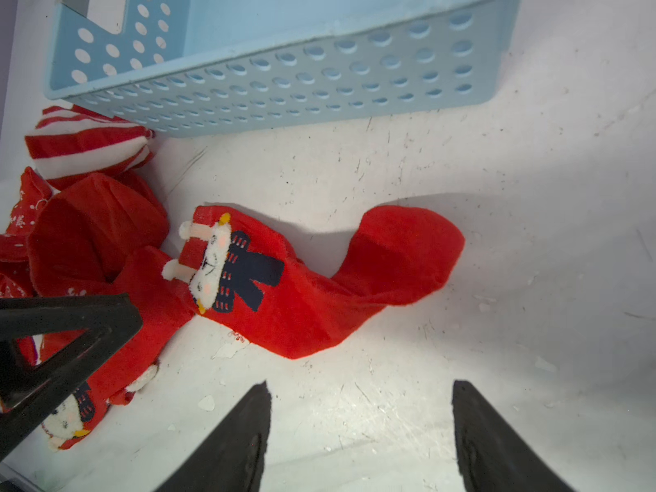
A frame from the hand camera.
Q1. Is the pale blue perforated plastic basket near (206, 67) less than 280 mm from the gripper's fingertips? Return JSON.
A1. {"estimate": true}

Q2. The Santa sock near (241, 277): still ahead of the fingertips after they advance 50 mm in the direction they face? Return JSON.
A2. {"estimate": true}

Q3. Looking at the gripper, is the Santa sock near (241, 277) off to its left or its right? Return JSON.
A3. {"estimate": "left"}

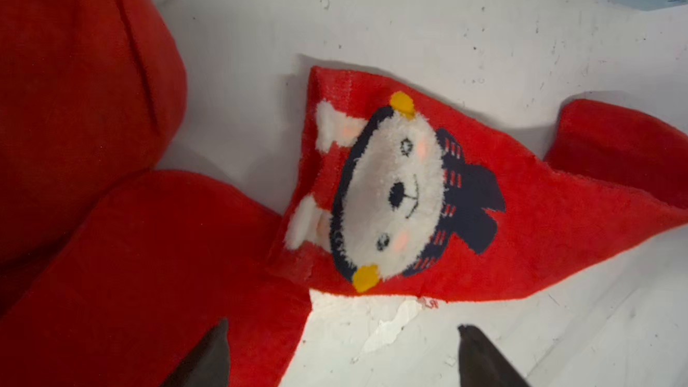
Q4. Is the Santa sock near (431, 209) less than 100 mm from the gripper's fingertips? Return JSON.
A4. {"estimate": true}

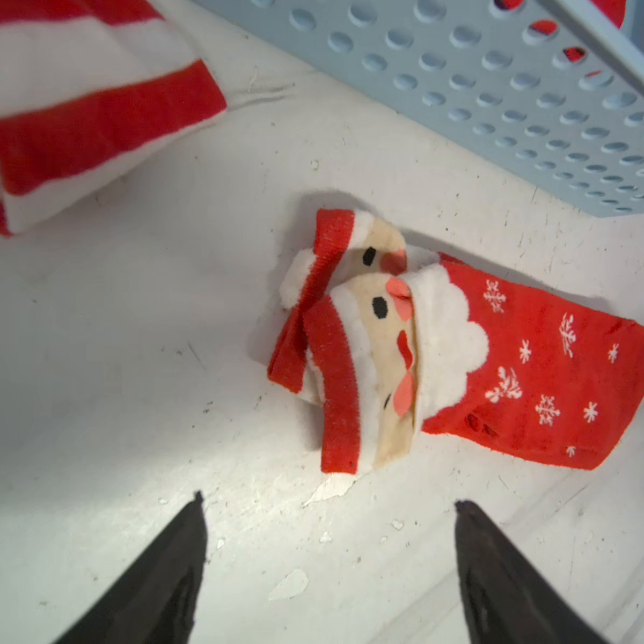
Q5. Is the Santa sock near (535, 372) less than 300 mm from the gripper's fingertips? Return JSON.
A5. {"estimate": true}

